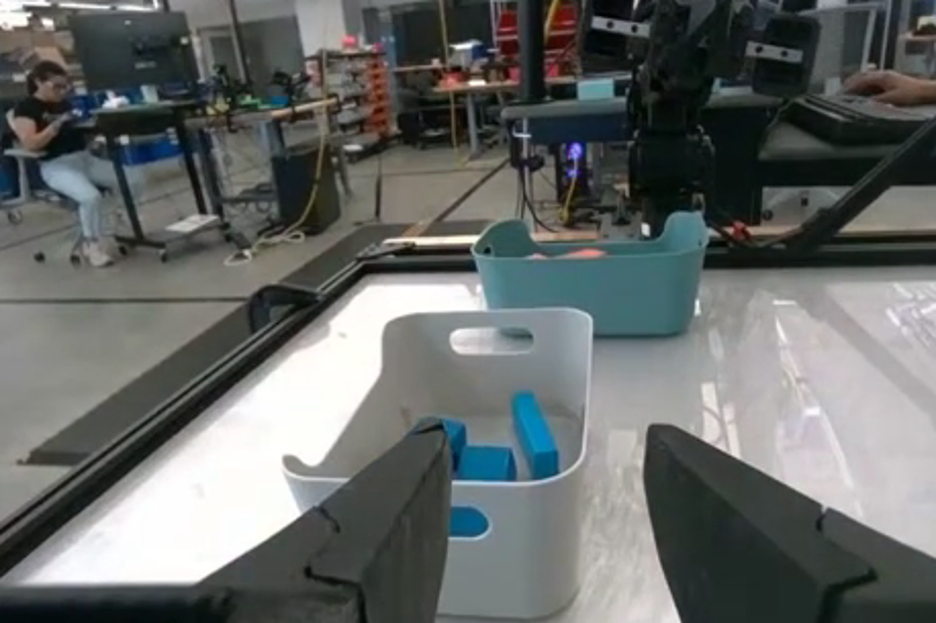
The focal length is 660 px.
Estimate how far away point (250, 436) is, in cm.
48.9
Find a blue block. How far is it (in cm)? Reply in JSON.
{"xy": [528, 413], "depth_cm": 42.3}
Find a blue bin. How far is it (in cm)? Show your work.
Location: (632, 286)
Edges: (482, 283), (699, 273)
Span in the image = sqrt((699 - 482)^2 + (283 - 273)^2) = 217 px
Actual span: about 19.3 cm
Depth = focal length * actual span / span in the image = 660 * 19.3 / 217 = 58.7 cm
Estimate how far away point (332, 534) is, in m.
0.068
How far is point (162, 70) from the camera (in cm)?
353.6
